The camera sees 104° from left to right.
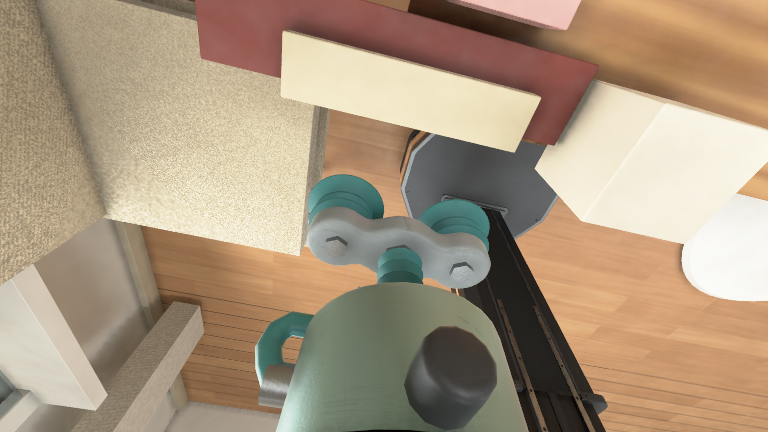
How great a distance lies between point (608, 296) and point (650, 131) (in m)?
1.800

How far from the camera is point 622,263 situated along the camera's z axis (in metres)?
1.544

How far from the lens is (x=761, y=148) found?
0.282m

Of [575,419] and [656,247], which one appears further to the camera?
[656,247]

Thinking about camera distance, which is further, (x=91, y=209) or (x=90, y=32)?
(x=91, y=209)

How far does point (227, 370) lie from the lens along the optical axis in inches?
89.27

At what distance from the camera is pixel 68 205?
734 mm

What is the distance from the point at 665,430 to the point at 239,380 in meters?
3.491

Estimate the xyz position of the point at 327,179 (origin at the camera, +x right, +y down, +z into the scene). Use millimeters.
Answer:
(-23, -15, 123)

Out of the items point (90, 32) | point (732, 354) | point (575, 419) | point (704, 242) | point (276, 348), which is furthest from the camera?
point (732, 354)

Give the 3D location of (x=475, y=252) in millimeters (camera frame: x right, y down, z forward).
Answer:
(33, 13, 110)

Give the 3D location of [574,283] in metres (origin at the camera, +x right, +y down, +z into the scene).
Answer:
(1.031, 0.365, 1.635)

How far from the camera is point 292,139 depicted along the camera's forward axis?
0.712 m

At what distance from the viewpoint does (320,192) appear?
0.124 m

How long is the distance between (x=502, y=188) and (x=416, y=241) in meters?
1.034

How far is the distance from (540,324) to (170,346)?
1.760 m

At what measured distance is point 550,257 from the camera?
5.060 feet

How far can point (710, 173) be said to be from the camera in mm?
298

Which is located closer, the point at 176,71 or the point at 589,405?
the point at 589,405

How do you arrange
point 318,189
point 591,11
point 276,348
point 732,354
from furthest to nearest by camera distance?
point 732,354
point 591,11
point 318,189
point 276,348

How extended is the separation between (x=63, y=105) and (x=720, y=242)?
2.424 meters

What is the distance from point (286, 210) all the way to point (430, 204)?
0.518 metres

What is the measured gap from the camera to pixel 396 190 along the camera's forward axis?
4.480ft
